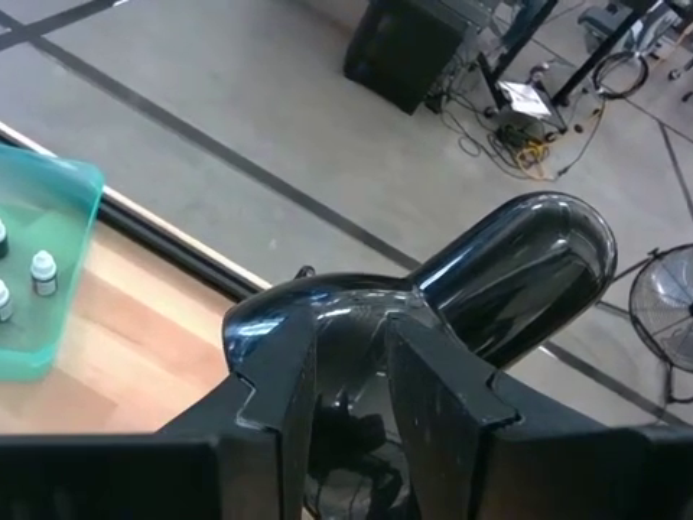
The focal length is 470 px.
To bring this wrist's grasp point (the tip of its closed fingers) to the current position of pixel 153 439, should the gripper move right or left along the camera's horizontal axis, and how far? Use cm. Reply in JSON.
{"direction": "left", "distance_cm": 1.8}

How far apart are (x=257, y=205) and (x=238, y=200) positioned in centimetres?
7.3

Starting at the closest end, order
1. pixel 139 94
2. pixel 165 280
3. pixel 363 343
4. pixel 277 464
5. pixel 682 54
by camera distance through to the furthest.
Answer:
pixel 277 464
pixel 363 343
pixel 165 280
pixel 139 94
pixel 682 54

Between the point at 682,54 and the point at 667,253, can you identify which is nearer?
the point at 667,253

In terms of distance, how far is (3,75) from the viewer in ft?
5.211

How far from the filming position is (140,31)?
81.58 inches

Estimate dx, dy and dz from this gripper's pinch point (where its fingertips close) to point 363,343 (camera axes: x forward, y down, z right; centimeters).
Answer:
(7.0, 1.4, 0.3)

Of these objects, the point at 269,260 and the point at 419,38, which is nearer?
the point at 269,260

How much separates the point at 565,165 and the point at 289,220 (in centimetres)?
216.0

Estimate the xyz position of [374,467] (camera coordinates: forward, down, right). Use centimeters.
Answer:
(18.5, 8.1, 1.1)

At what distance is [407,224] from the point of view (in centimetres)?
207.1

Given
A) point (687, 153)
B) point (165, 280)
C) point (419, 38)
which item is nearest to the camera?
point (165, 280)

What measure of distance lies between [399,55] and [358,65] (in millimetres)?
230

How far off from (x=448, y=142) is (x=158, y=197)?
167.2 centimetres

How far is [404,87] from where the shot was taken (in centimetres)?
254.9

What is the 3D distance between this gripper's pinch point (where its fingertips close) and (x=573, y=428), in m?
0.055

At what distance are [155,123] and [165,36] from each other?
25.22 inches

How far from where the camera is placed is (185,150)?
68.92 inches

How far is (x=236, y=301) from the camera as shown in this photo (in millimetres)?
468

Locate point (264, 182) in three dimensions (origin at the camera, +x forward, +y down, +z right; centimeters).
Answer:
(183.4, -30.4, -32.4)

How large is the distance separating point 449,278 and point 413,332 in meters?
0.098

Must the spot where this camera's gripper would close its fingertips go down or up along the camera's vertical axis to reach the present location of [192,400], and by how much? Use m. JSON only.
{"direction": "down", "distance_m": 0.102}

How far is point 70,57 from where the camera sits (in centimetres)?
178.5

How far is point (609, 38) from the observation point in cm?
291.0

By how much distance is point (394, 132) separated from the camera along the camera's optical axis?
97.27 inches

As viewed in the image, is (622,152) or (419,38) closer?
(419,38)

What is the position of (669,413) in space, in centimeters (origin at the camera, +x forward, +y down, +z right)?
(206.8, 65.1, 136.0)
